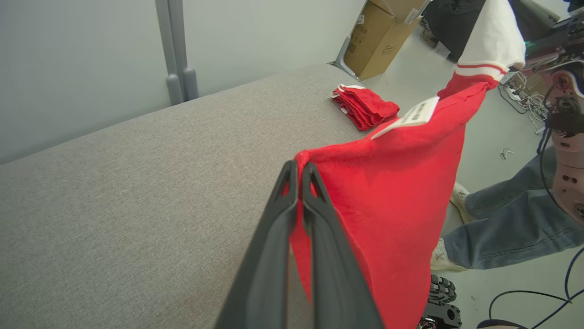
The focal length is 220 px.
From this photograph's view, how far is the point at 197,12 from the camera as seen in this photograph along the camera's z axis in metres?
0.581

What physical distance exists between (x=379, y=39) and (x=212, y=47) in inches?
33.73

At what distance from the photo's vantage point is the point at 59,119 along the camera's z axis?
1.614 feet

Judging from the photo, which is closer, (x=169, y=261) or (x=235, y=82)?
(x=169, y=261)

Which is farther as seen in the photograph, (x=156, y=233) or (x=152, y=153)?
(x=152, y=153)

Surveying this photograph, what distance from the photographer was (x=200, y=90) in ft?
2.591

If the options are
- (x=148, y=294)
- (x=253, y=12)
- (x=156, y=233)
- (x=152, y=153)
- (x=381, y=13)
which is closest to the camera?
(x=148, y=294)

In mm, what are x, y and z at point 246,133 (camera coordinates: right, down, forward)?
(-86, -47, 423)

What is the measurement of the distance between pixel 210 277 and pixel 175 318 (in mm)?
54

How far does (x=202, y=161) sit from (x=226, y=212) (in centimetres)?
9.8

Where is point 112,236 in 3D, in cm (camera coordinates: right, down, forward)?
(-22.4, 9.9, 26.9)

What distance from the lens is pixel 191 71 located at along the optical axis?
686mm

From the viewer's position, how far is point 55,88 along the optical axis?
1.467 feet

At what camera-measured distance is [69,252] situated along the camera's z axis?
0.811 feet

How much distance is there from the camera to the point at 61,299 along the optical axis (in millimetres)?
222

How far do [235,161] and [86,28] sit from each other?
0.415m

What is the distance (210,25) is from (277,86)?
31.0 centimetres

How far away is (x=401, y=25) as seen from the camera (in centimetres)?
111.3

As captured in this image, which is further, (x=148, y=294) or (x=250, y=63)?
(x=250, y=63)

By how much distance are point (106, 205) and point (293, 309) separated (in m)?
0.283

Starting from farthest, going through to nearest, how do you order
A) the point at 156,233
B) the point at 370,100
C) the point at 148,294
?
the point at 370,100
the point at 156,233
the point at 148,294

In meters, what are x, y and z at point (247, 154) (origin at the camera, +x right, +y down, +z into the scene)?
(-0.079, -0.005, 0.396)

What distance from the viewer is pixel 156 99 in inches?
26.43
